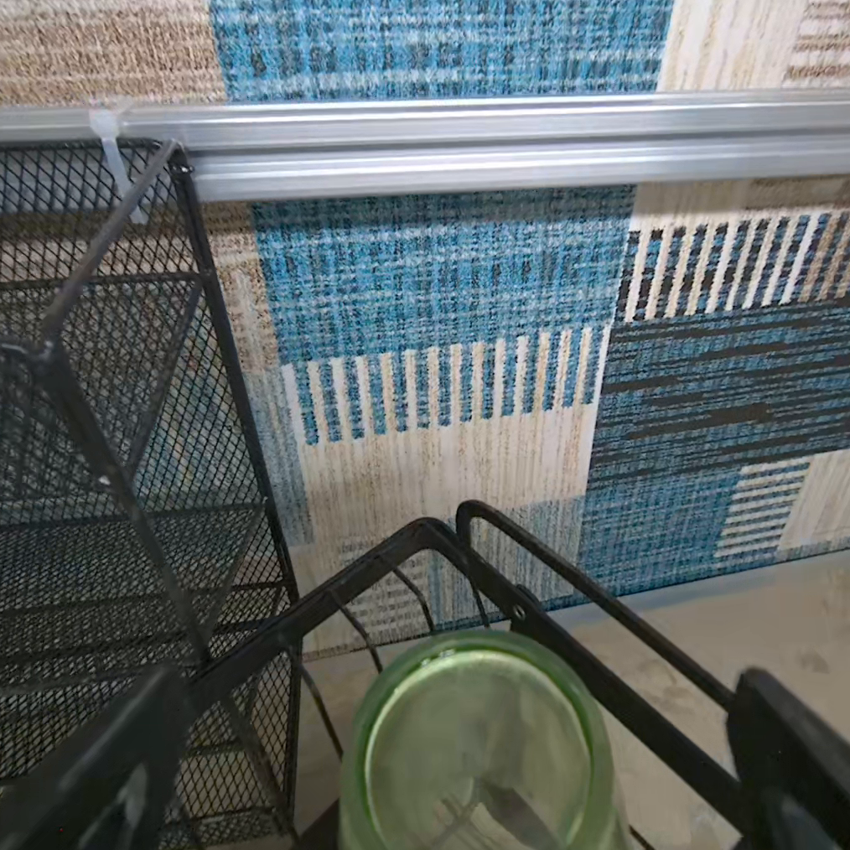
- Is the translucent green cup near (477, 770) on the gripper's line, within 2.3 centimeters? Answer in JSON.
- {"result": false}
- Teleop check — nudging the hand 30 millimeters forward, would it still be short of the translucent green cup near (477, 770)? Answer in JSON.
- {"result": false}
